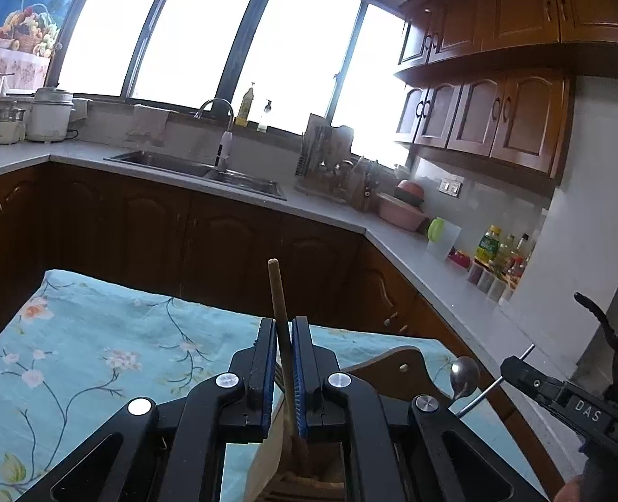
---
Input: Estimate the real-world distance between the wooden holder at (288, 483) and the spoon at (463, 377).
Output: Just about 6.2 in.
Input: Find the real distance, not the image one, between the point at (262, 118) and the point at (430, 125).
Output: Around 36.2 in.
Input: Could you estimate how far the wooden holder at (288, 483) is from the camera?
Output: It's about 4.9 in away.
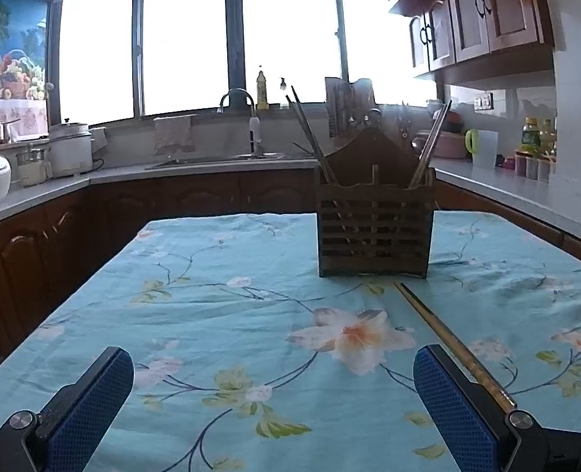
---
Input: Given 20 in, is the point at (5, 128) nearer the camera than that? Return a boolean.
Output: false
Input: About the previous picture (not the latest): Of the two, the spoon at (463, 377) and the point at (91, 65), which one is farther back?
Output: The more distant is the point at (91, 65).
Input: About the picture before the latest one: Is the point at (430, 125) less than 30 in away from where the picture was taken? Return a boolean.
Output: false
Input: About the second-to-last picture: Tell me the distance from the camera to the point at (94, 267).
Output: 39.7 in, roughly.
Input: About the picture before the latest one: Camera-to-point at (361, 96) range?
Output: Estimated at 65.1 in.
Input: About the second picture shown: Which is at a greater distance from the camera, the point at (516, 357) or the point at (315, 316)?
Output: The point at (315, 316) is farther.
